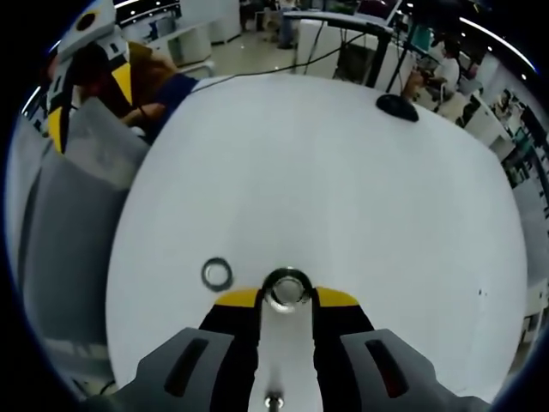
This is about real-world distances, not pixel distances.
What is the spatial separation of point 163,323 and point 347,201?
260 millimetres

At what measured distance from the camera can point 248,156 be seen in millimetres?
232

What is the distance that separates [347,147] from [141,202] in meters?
0.308

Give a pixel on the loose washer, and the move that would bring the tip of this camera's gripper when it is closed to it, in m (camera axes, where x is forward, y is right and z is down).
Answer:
(216, 273), offset (0.044, -0.070, 0.005)

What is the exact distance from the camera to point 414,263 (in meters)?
0.172

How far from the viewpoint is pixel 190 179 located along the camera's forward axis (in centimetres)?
21.7

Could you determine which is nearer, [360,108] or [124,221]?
[124,221]

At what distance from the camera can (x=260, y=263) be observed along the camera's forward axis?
0.576 ft

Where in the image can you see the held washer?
[287, 287]

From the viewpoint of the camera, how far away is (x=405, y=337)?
0.437 ft

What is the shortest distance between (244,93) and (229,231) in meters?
0.278

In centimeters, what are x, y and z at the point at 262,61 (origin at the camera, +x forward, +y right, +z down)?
(186.0, -24.8, -198.8)

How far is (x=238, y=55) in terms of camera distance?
6.665ft

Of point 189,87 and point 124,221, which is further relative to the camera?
point 189,87

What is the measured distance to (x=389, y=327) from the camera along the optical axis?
0.466ft

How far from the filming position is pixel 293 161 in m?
0.229

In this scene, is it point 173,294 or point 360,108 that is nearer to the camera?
point 173,294

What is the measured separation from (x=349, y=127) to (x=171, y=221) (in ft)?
0.968

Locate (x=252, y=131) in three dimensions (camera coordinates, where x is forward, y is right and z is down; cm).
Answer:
(25.3, -4.3, -11.4)
